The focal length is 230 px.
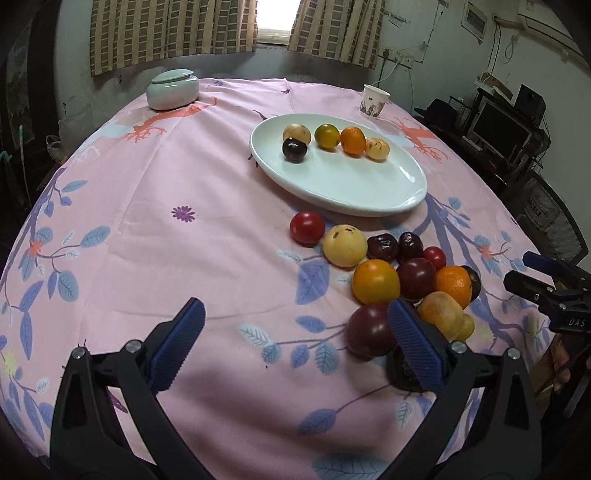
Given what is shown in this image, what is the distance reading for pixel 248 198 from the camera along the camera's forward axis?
24.5 centimetres

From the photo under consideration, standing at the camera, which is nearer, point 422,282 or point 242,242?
point 422,282

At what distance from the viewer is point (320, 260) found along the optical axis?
7.99 inches

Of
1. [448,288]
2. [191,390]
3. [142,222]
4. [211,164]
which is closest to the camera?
[191,390]

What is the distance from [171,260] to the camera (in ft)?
0.582

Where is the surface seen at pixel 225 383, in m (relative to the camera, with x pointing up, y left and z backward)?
(-0.098, 0.046, -0.121)

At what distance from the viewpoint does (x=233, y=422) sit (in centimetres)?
10.2

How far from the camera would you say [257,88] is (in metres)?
0.546

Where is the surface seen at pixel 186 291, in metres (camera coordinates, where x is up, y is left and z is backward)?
(-0.045, 0.087, -0.161)

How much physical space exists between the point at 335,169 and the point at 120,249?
11.11 inches

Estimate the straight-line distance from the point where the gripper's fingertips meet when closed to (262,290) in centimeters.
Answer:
5.3

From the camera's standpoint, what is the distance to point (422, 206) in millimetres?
294

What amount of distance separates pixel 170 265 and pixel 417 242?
0.762 feet

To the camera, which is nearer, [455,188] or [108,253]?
[108,253]

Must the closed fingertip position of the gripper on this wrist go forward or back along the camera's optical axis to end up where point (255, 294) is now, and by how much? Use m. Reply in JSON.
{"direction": "forward", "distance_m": 0.041}

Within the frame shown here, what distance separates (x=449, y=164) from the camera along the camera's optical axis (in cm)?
40.8

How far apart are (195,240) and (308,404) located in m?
0.165

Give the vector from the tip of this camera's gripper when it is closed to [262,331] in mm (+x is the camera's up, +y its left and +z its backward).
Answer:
(-35, 24, -22)

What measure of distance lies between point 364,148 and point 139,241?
0.327 m

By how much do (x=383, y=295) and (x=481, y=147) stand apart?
66.82 inches

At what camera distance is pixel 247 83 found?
1.890 feet

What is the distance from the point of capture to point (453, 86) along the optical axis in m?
1.021

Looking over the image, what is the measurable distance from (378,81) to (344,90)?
0.639 metres

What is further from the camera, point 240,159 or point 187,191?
point 240,159

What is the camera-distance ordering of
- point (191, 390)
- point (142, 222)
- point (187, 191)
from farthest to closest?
point (187, 191) → point (142, 222) → point (191, 390)

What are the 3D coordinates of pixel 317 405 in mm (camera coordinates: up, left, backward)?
(-113, -14, -118)

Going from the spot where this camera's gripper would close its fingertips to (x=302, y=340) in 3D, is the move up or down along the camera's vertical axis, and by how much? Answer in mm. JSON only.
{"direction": "down", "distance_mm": 42}
